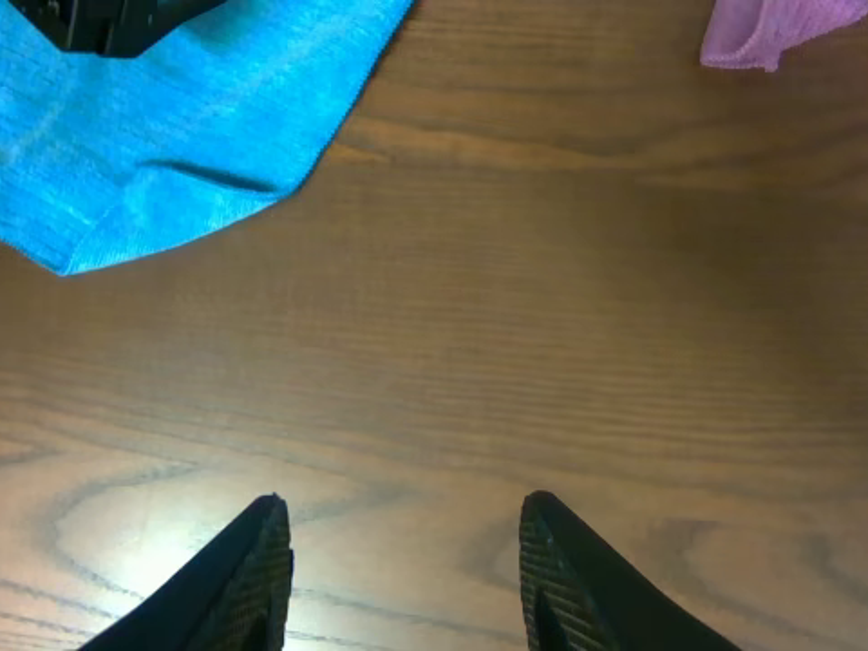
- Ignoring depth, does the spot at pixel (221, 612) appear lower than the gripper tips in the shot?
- yes
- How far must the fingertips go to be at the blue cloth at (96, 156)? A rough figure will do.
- around 32 cm
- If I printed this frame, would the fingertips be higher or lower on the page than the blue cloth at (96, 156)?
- lower
